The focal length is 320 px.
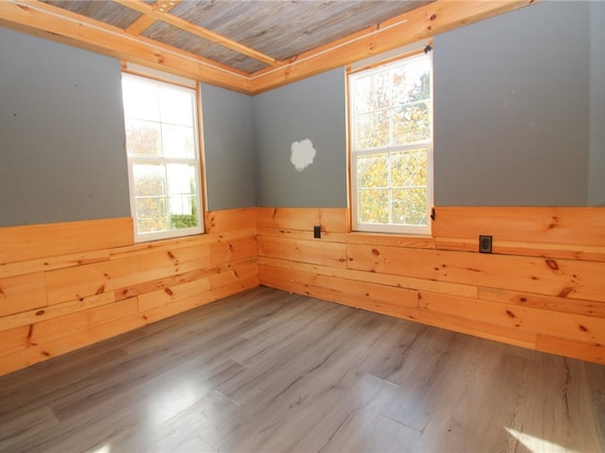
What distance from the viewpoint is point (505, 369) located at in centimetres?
198

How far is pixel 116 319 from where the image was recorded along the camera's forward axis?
2.54 metres

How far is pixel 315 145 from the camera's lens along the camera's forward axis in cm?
316

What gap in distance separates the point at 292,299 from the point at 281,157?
1.52 meters

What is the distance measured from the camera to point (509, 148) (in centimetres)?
218

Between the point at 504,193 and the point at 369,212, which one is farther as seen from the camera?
the point at 369,212

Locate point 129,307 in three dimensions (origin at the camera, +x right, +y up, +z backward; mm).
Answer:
(-1448, -680, -2618)

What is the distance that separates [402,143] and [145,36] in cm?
228

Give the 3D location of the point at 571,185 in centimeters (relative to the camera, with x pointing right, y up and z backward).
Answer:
(165, 25, -202)

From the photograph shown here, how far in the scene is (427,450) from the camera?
4.52ft

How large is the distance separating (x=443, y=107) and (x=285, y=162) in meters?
1.61

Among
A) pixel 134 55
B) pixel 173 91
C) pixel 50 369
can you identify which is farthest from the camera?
pixel 173 91

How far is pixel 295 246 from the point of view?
3447 mm

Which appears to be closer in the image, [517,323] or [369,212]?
[517,323]

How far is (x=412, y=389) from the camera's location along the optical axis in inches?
70.8

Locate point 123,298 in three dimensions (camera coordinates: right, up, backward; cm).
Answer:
(-148, -59, -258)

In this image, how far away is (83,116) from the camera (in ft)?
7.62

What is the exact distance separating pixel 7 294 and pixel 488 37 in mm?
3616

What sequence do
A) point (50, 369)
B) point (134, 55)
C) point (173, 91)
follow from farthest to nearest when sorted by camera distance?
point (173, 91) → point (134, 55) → point (50, 369)

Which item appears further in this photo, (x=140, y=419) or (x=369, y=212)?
(x=369, y=212)

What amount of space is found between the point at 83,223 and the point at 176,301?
1.06m

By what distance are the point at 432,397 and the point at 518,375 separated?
0.59 metres

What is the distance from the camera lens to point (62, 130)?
87.6 inches
